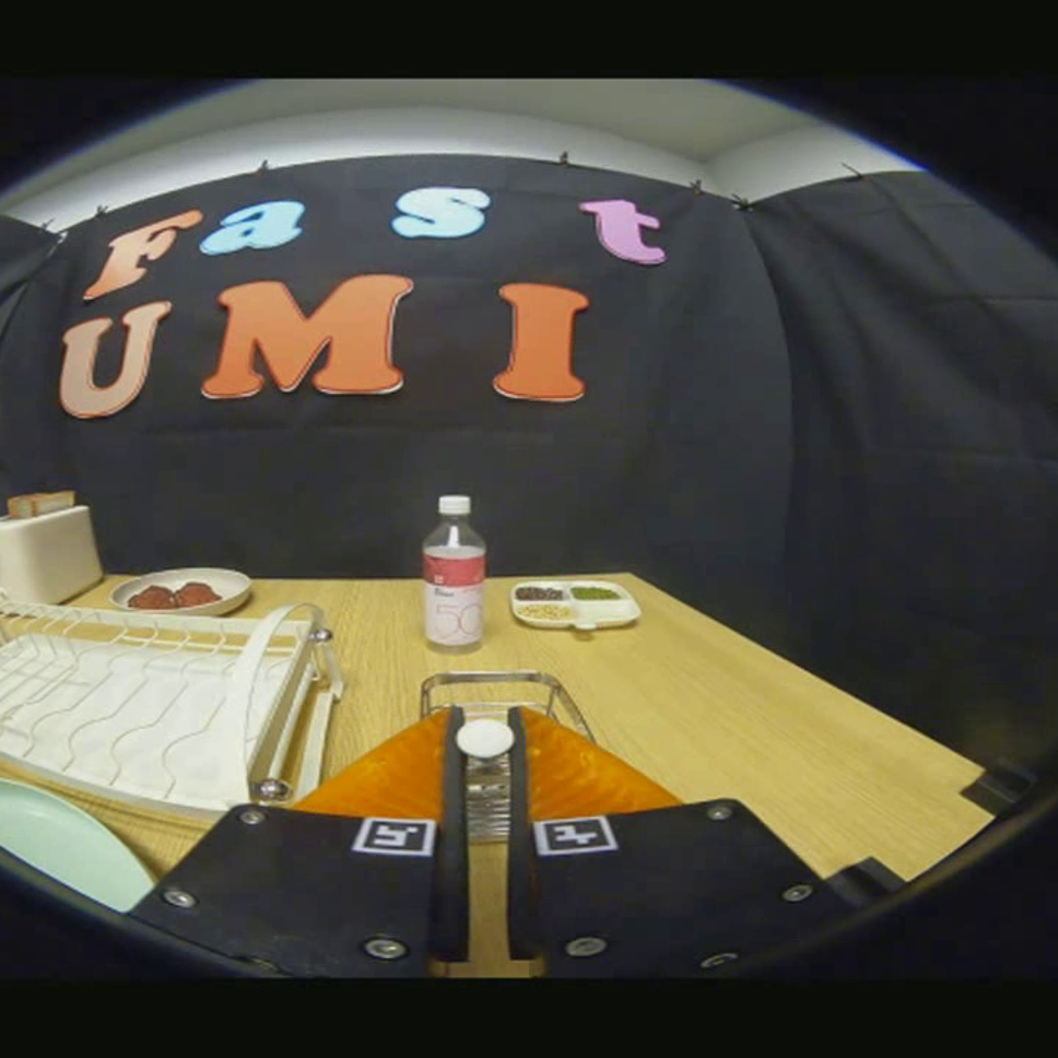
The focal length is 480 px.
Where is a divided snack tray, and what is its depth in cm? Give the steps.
Position in the image: (566, 612)
Endpoints: (510, 604), (638, 604)
Apparent size = 638 - 510 = 128 px
Actual size ~ 16.1 cm
Distance from the camera = focal length * actual size / apparent size = 480 * 16.1 / 128 = 60.4 cm
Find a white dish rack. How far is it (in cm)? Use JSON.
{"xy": [141, 703], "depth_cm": 30.7}
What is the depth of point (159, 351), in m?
0.637
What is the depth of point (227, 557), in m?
0.716
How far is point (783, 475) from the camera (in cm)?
74.6
